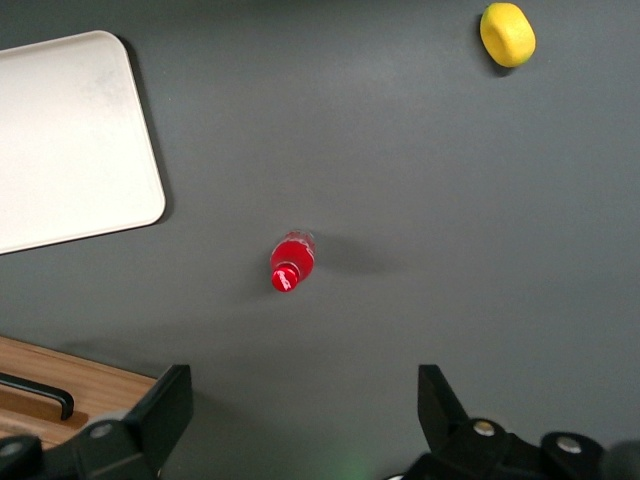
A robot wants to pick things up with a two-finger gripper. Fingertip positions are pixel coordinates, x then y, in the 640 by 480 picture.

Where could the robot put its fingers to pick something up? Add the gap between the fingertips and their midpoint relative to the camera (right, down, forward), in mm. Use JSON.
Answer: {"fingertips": [[278, 241], [306, 297]], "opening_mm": 75, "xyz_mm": [-38, 35, 459]}

